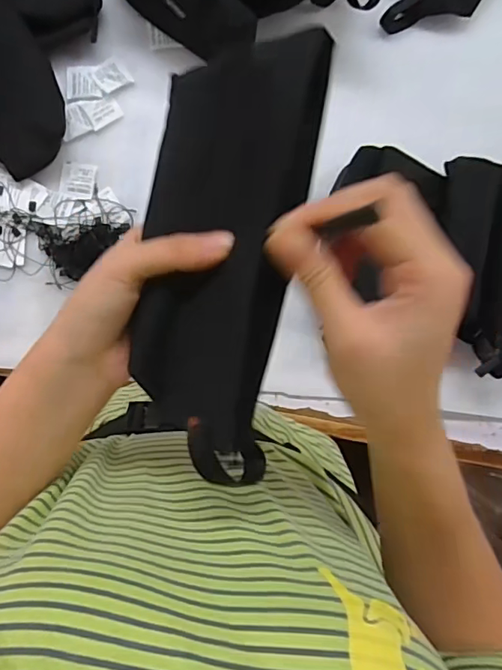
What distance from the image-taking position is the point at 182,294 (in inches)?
9.92

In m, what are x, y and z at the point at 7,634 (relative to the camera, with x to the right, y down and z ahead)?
(-0.092, 0.113, 0.183)

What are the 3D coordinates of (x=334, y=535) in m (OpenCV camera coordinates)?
(0.046, 0.114, 0.295)

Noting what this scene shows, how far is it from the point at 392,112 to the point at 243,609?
1.807 feet

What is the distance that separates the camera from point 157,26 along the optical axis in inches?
21.80

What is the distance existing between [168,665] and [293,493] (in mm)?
147

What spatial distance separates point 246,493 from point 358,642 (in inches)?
4.16

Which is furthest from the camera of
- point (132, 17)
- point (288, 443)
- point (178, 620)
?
point (132, 17)

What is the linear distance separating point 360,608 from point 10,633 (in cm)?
14.9

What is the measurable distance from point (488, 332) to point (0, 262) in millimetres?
521

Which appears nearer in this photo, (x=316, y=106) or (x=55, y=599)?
(x=55, y=599)

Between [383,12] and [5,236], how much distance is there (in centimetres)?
50.0

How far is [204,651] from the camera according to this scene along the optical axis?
0.204 metres

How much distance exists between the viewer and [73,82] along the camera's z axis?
21.68 inches

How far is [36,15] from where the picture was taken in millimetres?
509

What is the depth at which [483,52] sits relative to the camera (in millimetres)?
599

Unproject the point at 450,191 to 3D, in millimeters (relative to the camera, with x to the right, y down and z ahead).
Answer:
(194, -142, 517)

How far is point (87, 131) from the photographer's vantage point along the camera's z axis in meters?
0.553

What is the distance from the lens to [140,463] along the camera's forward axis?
13.16 inches

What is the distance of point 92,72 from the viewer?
0.556 meters

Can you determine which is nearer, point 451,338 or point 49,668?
point 49,668

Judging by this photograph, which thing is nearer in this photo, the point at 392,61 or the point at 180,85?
the point at 180,85

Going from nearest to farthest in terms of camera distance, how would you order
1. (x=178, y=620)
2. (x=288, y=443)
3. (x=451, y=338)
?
(x=178, y=620) < (x=451, y=338) < (x=288, y=443)
